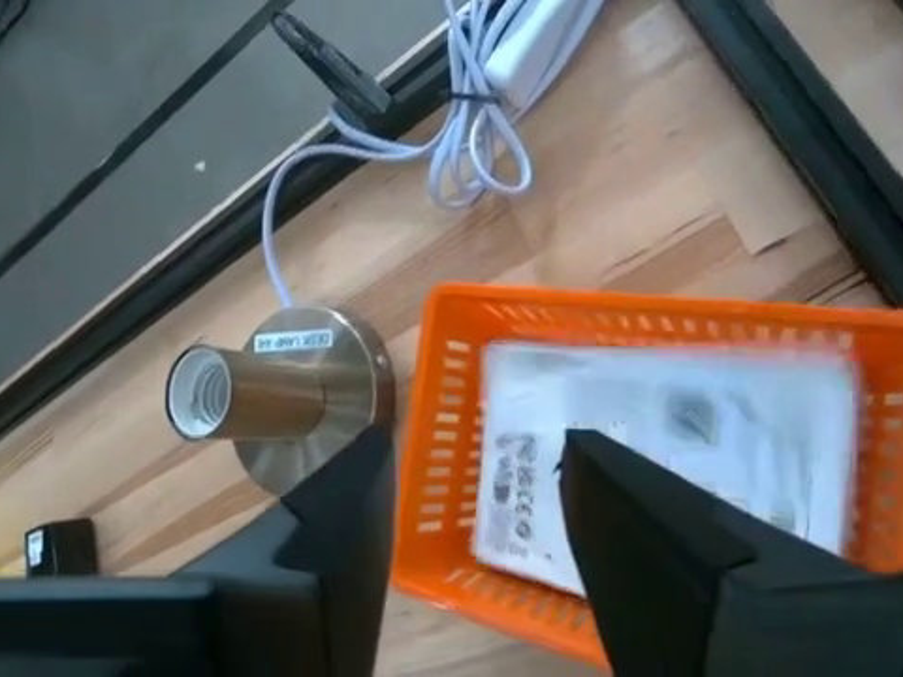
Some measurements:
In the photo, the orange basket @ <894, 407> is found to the right of the gripper.
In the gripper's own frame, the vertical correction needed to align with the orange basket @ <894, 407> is 2.0 centimetres down.
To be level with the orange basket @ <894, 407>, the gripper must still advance 5.6 centimetres.
